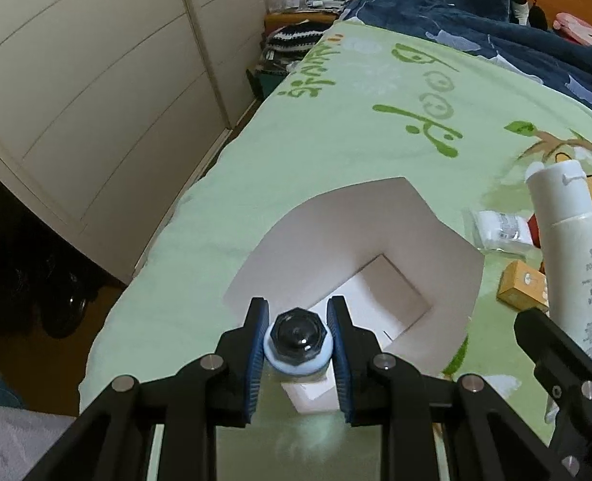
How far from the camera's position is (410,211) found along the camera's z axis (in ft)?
0.783

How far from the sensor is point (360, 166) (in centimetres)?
46.8

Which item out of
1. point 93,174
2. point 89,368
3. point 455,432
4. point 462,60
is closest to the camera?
point 455,432

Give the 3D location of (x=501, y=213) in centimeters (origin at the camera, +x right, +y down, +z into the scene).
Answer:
(31.7, -3.9, 37.6)

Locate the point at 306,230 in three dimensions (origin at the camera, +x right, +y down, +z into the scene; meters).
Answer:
(0.010, -0.009, 0.265)

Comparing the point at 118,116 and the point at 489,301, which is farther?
the point at 118,116

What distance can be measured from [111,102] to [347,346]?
99.6 centimetres

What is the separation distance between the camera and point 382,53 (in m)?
0.663

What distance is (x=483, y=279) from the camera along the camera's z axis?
0.357m

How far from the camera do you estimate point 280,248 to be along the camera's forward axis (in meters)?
0.252

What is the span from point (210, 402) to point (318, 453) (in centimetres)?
29.9

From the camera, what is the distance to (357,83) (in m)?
0.585

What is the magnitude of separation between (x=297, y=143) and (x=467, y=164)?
31.3 centimetres

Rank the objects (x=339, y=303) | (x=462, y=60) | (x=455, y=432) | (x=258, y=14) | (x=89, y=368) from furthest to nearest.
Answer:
1. (x=258, y=14)
2. (x=462, y=60)
3. (x=89, y=368)
4. (x=339, y=303)
5. (x=455, y=432)

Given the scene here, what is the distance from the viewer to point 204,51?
100.0cm

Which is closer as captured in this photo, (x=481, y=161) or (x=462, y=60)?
(x=481, y=161)

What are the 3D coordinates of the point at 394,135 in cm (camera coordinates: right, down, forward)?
(18.0, -19.2, 49.8)

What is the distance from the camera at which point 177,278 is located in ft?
1.330

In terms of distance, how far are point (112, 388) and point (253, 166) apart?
46.1 centimetres

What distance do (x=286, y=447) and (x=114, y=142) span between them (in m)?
0.963

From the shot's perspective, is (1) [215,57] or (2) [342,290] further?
(1) [215,57]

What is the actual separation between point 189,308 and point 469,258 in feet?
1.123

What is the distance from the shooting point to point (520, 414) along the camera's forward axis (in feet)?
0.843
